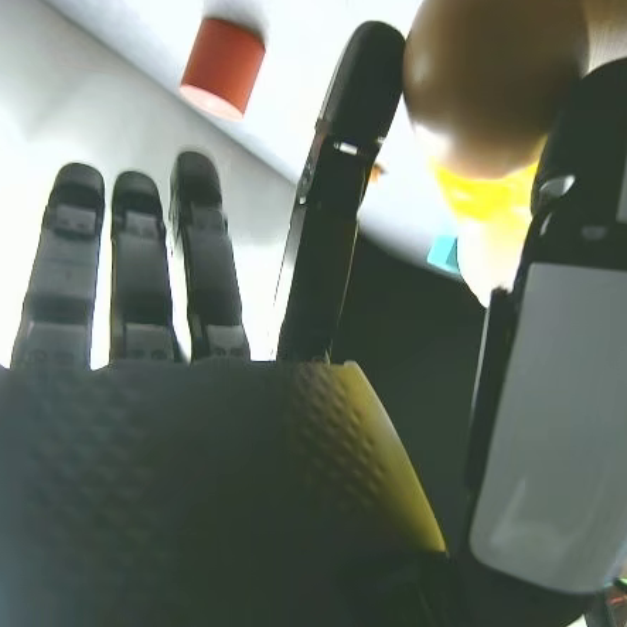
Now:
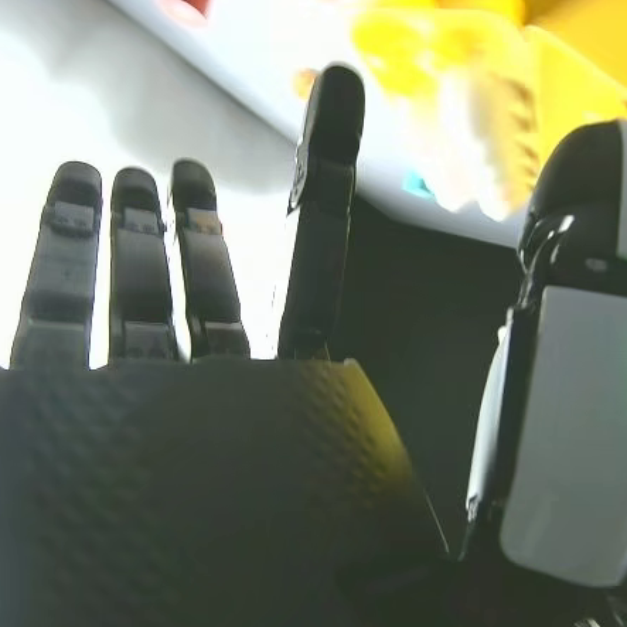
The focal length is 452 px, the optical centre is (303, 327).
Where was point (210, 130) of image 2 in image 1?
hidden
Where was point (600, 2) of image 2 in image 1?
out of view
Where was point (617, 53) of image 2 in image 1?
out of view
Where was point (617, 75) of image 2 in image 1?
out of view
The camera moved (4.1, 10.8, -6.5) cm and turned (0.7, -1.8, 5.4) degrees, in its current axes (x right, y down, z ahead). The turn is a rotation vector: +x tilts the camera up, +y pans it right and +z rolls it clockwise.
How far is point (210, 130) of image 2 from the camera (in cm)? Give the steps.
In image 1: hidden, so can't triangulate
Estimated depth ≈ 48.2 cm
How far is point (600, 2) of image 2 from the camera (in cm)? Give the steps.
In image 1: out of view, so can't triangulate
Estimated depth ≈ 15.7 cm
